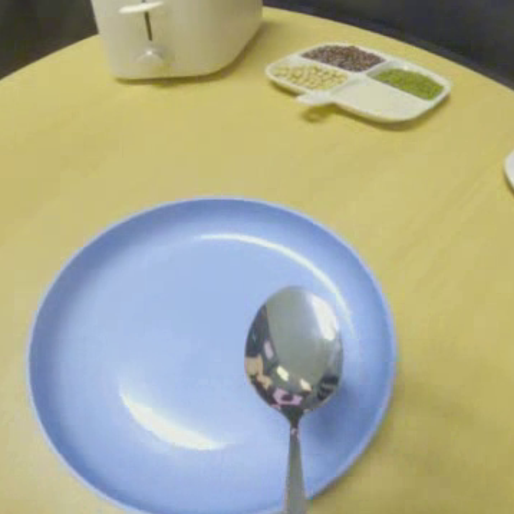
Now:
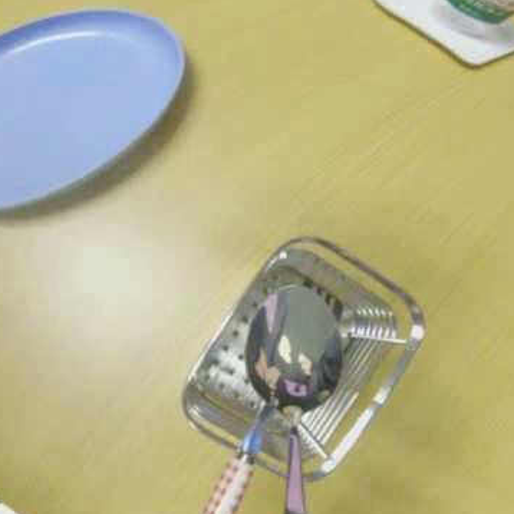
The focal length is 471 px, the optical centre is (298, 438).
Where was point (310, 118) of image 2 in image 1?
[507, 371]
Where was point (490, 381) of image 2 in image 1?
out of view
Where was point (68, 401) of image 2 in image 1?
out of view
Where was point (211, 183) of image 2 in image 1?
[429, 458]
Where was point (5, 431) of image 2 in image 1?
out of view
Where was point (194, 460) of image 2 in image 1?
out of view
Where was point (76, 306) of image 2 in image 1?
out of view
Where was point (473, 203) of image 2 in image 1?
out of view
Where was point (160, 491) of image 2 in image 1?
out of view
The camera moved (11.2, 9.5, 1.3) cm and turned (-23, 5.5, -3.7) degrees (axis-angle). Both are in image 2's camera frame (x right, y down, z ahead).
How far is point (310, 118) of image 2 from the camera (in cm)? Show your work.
In image 1: (507, 371)
Lens distortion: too large to triangulate
Depth: about 25.0 cm
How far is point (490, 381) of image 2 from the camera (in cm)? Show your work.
In image 1: out of view, so can't triangulate
Depth: about 33.1 cm
